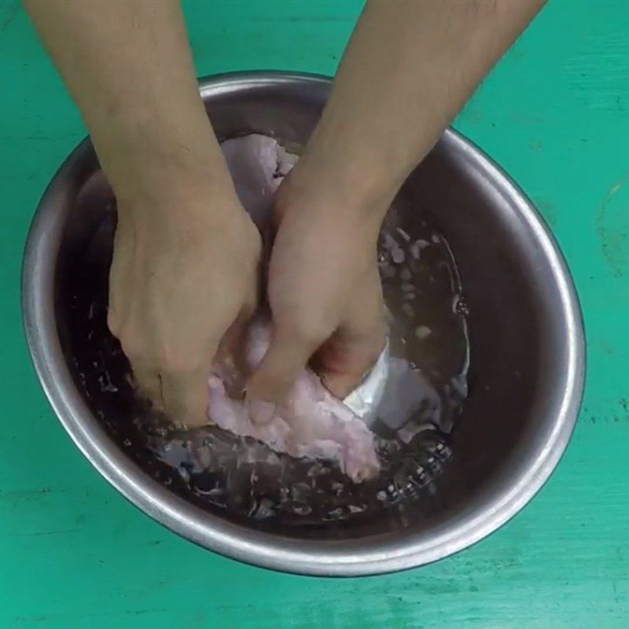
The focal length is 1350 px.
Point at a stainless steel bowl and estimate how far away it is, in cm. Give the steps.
Pixel: (498, 340)
Edges: (23, 281), (581, 388)
Size in the image = sqrt((581 - 23)^2 + (388 - 281)^2) = 568 px
Actual size ≈ 35.5 cm
Distance = focal length * actual size / size in the image = 1350 * 35.5 / 568 = 84.4 cm
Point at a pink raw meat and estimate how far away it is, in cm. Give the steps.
Pixel: (299, 418)
Edges: (212, 369), (379, 464)
Size in the image = sqrt((379 - 212)^2 + (464 - 369)^2) = 192 px
Actual size ≈ 12.2 cm
Distance = focal length * actual size / size in the image = 1350 * 12.2 / 192 = 85.8 cm
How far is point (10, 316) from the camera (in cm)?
89.7
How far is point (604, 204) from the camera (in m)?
0.98
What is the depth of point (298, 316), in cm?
75.7
